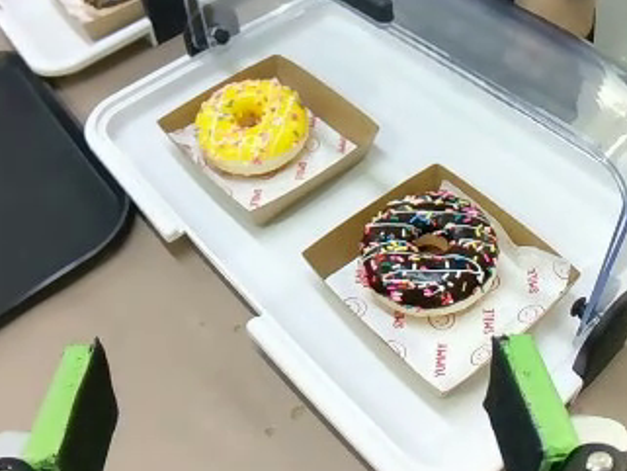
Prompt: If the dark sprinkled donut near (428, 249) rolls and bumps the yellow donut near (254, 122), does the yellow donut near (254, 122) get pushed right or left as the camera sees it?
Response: left

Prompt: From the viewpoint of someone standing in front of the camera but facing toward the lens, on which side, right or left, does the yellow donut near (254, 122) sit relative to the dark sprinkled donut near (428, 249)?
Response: right

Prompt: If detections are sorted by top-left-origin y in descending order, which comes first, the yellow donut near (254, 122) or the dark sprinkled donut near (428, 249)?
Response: the dark sprinkled donut

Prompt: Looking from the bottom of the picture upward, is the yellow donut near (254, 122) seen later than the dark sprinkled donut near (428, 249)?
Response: yes

